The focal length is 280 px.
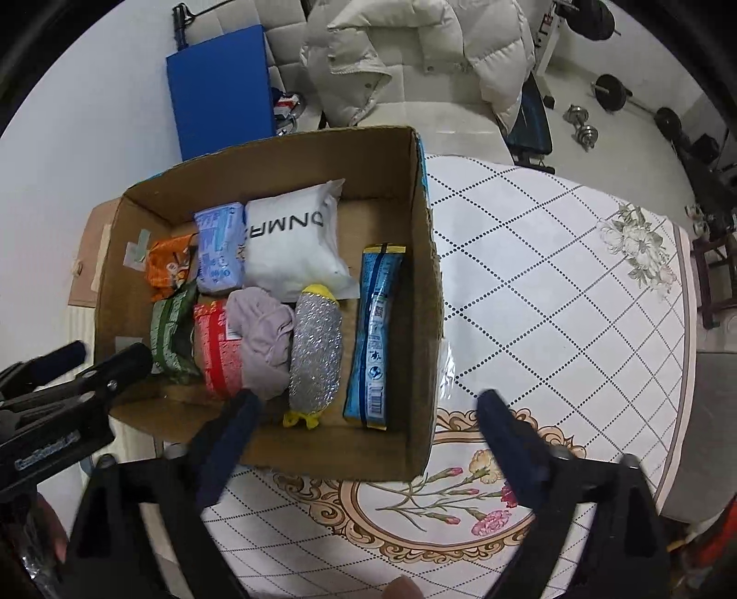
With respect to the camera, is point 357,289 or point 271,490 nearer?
point 357,289

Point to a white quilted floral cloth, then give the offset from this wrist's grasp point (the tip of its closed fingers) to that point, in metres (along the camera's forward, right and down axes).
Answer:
(553, 300), offset (0.133, 0.203, -0.051)

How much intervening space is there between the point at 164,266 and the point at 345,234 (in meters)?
0.214

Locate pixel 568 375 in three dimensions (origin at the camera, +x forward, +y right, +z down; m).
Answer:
(0.251, 0.224, 0.069)

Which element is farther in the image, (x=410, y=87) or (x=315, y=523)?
(x=410, y=87)

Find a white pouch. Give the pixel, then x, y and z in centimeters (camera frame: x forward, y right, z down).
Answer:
[290, 244], at (23.1, -6.5, -5.8)

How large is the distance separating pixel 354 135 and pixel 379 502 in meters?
0.352

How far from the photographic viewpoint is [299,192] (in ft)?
0.786

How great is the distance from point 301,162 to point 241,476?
348 mm

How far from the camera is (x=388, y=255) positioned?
10.19 inches

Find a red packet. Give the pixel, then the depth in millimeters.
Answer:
[217,350], 249 millimeters

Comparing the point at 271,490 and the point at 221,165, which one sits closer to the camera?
the point at 221,165

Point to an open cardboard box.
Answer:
[419,286]

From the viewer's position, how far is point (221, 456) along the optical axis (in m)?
0.076

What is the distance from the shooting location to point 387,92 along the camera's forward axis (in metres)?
0.592

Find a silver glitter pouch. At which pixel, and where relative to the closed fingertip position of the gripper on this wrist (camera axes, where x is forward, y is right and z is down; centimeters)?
[316,355], offset (10.2, -4.3, -0.1)

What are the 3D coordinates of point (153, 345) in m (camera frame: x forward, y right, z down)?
(0.242, -0.231, 0.036)

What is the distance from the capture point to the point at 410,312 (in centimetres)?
26.4

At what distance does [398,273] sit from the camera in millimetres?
257

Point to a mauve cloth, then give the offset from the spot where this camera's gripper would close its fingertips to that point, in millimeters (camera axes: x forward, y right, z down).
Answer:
(263, 337), offset (97, -88, -16)

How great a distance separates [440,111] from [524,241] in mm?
595

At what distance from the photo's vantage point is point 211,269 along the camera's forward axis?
261 mm

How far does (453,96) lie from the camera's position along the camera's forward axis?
594 mm
